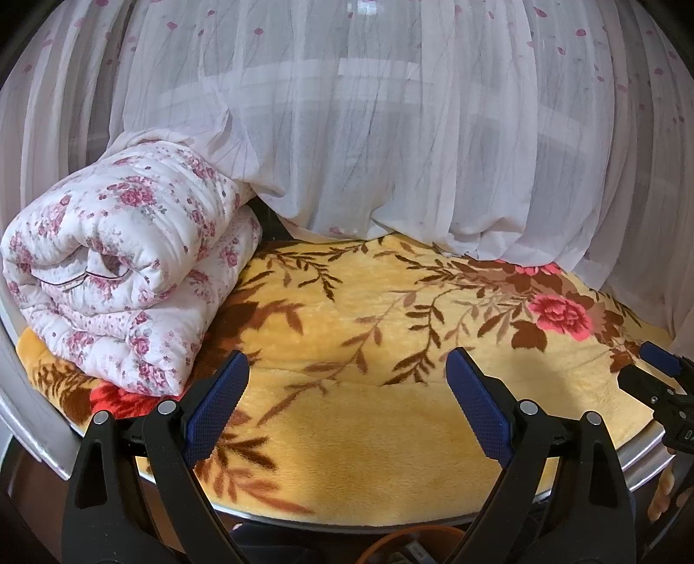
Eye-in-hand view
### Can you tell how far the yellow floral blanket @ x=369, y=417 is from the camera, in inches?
That's 11.2 in.

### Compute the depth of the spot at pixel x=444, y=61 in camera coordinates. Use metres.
Looks like 0.429 m.

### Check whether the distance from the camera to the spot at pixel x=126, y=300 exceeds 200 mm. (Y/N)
Y.

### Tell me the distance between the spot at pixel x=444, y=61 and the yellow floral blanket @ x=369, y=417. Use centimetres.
I get 71.2 cm.

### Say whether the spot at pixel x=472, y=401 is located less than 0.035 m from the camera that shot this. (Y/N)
N.

